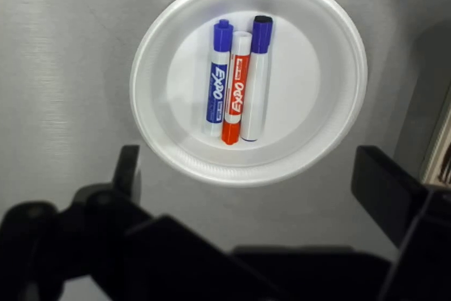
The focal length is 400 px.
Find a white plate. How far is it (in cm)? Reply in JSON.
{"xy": [296, 86], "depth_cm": 40.2}
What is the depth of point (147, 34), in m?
0.36
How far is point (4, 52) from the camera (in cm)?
39.4
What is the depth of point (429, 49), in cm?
38.4
